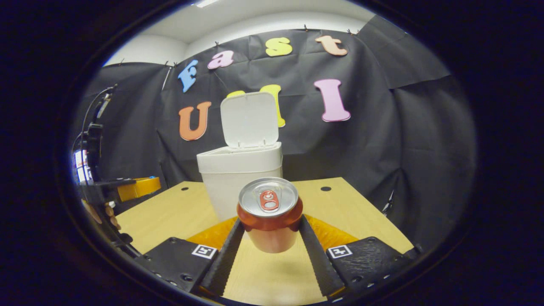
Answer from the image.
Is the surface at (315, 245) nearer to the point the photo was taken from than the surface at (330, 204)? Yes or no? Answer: yes
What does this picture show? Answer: A gripper holds a red drink can with a silver top above a light wooden table, in front of a white bin with its lid open.
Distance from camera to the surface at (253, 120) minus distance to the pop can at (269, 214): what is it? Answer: 33.6 cm
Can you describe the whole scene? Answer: A fisheye view looks out over a light wooden table, with a black two-fingered gripper holding a red can in the foreground. Behind the can is a white container with its lid raised. Black cloth hangs in the background with large colorful letters on it, below a white wall and ceiling.
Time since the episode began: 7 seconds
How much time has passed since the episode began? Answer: 7 seconds
